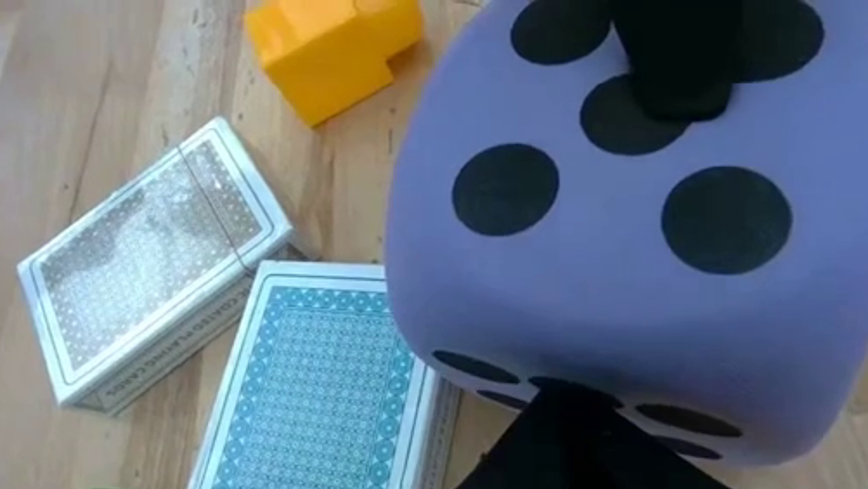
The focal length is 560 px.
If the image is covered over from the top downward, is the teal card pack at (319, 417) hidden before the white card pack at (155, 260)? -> No
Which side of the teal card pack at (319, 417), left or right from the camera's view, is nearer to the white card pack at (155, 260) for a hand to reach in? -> Left
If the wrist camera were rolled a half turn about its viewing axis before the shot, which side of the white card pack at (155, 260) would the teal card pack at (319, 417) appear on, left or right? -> Left
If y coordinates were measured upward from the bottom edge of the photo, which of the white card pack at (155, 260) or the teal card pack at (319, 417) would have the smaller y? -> The teal card pack
